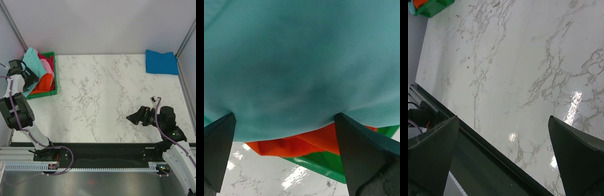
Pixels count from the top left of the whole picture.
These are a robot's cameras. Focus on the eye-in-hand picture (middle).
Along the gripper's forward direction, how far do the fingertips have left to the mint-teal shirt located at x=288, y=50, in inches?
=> about 0.8 inches
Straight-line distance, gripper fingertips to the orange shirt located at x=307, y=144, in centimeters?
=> about 5.4 centimeters
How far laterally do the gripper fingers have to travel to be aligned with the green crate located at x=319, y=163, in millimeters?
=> right: 41 millimeters
